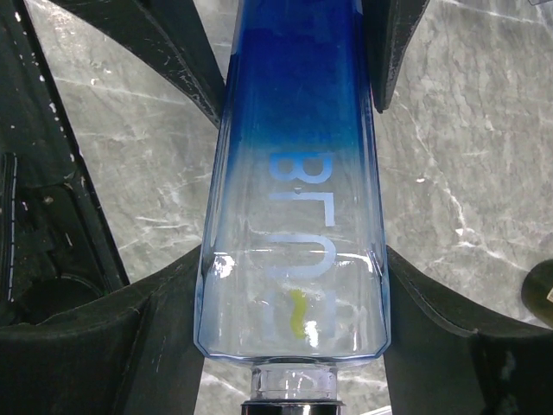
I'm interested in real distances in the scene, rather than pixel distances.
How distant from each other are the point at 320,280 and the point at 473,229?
1.049ft

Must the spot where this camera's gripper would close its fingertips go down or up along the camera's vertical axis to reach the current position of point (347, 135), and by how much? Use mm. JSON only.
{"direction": "up", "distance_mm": 43}

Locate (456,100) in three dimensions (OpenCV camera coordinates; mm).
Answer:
(165, -98, 329)

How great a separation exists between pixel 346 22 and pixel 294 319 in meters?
0.110

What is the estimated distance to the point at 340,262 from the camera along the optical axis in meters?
0.114

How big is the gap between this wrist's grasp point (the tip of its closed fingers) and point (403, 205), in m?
0.234

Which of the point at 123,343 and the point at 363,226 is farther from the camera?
the point at 363,226

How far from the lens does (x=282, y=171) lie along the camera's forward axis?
124 millimetres

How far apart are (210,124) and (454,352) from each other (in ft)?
0.907

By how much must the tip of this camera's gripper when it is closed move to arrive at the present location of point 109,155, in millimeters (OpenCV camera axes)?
(-139, -59, 158)

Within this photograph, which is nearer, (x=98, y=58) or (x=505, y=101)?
(x=98, y=58)

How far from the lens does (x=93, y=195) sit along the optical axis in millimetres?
317

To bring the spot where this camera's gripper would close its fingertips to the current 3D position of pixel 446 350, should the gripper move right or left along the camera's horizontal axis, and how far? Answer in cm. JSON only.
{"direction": "right", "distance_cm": 2.3}

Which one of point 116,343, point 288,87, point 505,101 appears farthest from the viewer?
point 505,101

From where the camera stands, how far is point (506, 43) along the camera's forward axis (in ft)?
1.048

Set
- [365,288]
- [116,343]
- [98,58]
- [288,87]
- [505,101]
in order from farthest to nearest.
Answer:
1. [505,101]
2. [98,58]
3. [288,87]
4. [365,288]
5. [116,343]

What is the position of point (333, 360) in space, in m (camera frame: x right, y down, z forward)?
(0.017, 0.045, 0.108)

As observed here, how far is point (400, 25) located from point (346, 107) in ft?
0.115

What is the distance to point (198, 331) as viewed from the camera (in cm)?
11.5

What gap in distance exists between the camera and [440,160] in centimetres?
34.4

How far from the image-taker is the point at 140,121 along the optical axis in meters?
0.303

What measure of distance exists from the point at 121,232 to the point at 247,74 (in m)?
0.234

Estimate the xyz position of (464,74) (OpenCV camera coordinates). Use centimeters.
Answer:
(17.0, -12.0, 32.3)

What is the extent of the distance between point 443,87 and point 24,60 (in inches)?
13.07

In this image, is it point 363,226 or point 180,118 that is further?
point 180,118

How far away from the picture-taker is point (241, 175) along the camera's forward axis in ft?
0.409

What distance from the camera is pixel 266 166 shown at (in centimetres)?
12.5
